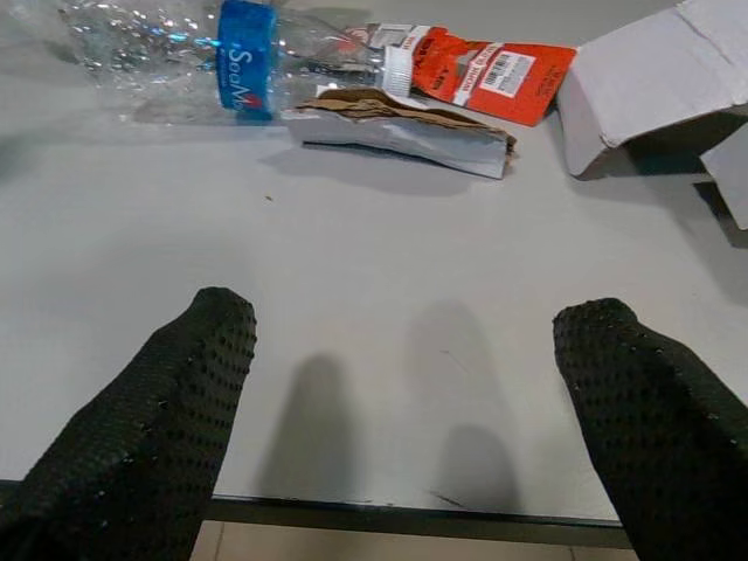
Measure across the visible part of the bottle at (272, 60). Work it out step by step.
Real size ~ 16.3 cm
Edge pixels: (78, 60), (410, 60)
Size in pixels = 410 - 78 = 332 px
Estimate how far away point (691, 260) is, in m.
0.155
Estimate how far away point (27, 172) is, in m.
0.201
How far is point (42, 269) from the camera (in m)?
0.158
